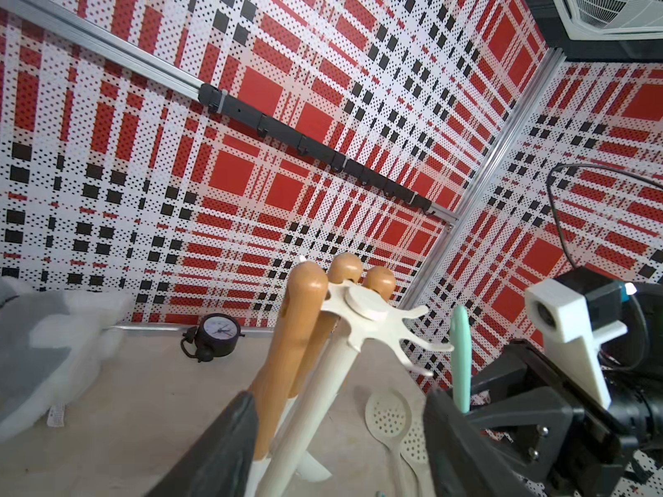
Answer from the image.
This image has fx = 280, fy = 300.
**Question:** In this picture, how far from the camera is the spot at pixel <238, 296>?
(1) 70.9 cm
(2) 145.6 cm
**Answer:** (1)

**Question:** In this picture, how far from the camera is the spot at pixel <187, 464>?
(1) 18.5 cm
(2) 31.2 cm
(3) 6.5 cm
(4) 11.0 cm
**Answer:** (3)

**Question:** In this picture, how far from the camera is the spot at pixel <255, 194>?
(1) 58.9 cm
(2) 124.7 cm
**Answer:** (1)

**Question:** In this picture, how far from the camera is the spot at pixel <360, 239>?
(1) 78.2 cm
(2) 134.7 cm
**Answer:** (1)

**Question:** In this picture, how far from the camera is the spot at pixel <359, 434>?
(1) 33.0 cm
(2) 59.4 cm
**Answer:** (2)

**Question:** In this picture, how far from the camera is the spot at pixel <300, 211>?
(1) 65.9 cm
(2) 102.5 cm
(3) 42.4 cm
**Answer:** (1)

